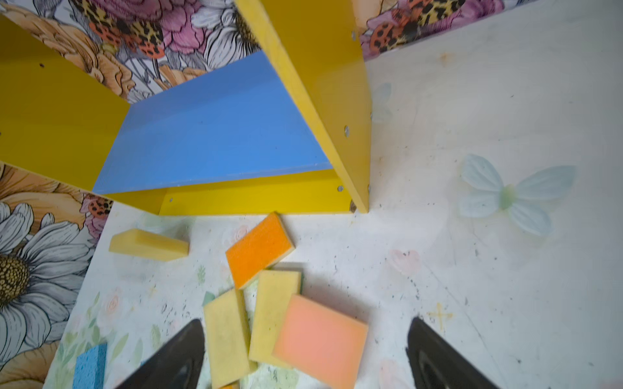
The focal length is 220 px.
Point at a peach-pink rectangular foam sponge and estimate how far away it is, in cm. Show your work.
Location: (321, 341)
Opposite edges: (282, 327), (359, 360)
Size in the image = √((359 − 282)² + (360 − 327)²) = 84 px
Real size ≈ 9.8 cm
Distance from the camera = focal length × real size ÷ size in the image = 220 × 9.8 ÷ 84 = 25.7 cm
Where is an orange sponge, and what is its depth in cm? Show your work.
Location: (264, 246)
Opposite edges: (230, 271), (284, 229)
Size in the image = √((284 − 230)² + (271 − 229)²) = 68 px
Real size ≈ 11.6 cm
Distance from the camera = focal length × real size ÷ size in the image = 220 × 11.6 ÷ 68 = 37.5 cm
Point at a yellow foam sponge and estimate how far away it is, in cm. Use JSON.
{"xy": [277, 284], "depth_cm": 32.8}
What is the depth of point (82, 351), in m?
0.504
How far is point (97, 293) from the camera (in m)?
0.552
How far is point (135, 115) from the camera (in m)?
0.453
